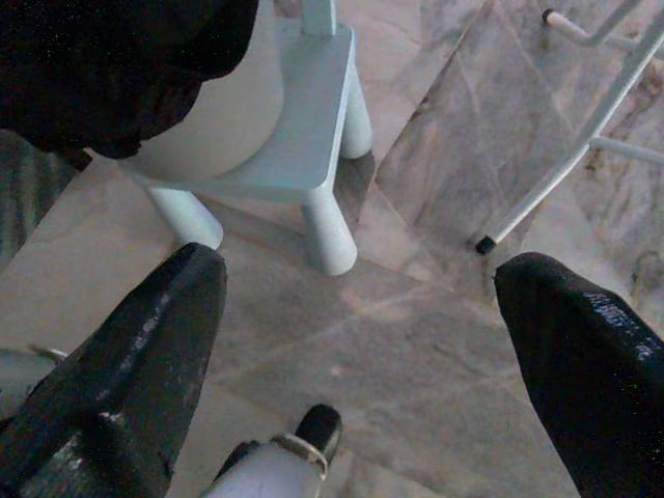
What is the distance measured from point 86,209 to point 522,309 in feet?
3.17

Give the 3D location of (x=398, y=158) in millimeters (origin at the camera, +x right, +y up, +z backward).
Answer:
(134, 176, -853)

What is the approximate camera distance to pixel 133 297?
72 mm

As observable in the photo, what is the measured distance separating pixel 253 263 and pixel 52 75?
1.821ft

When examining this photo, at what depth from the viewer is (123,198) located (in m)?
0.88

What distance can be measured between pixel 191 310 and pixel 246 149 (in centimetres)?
46.1

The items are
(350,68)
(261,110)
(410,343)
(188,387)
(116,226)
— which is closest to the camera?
(188,387)

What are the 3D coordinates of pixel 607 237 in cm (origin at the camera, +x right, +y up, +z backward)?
(50.0, 1.5, -76.6)

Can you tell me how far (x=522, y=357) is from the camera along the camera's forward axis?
0.299 feet

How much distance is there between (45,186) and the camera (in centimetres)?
90.4

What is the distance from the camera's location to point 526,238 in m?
0.77

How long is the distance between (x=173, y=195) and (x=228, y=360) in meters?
0.30

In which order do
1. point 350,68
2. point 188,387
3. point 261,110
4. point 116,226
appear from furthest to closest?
point 116,226, point 350,68, point 261,110, point 188,387

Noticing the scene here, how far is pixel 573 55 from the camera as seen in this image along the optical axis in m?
0.91

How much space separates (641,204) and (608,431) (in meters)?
0.90

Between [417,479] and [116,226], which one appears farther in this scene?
[116,226]

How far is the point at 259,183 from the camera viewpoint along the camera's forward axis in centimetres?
52.1

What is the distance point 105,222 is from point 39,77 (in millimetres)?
678

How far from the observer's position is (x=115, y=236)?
851 millimetres

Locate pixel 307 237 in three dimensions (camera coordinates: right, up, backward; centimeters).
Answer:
(-4.0, 1.3, -67.2)

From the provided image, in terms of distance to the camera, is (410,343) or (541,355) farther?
(410,343)

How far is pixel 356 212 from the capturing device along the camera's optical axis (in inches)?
32.17

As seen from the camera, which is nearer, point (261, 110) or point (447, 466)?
point (261, 110)
